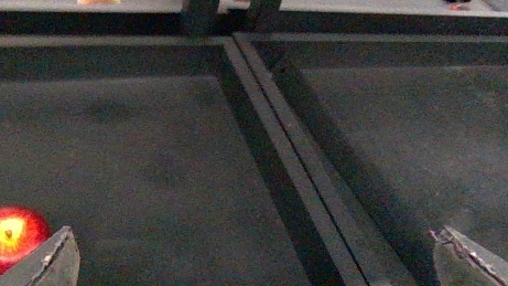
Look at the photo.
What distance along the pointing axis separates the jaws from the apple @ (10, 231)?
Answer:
0.261 m.
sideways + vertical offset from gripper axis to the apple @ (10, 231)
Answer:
Left 0.213 m; down 0.232 m.
